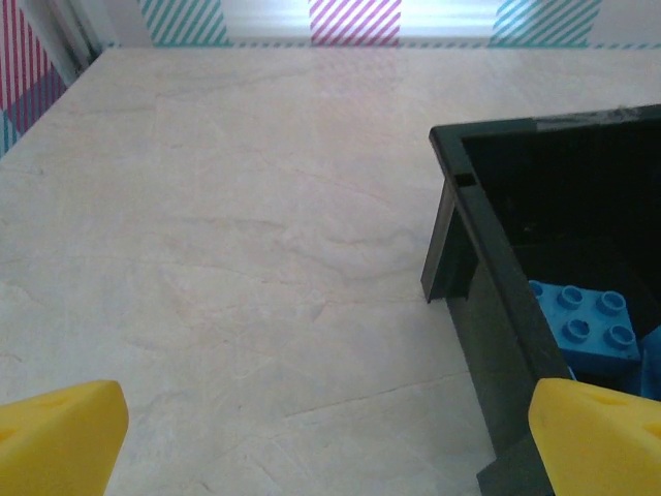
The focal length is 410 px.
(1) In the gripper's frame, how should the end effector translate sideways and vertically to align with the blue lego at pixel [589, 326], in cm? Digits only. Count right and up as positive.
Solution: (11, -3)
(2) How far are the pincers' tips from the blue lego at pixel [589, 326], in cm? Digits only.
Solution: 13
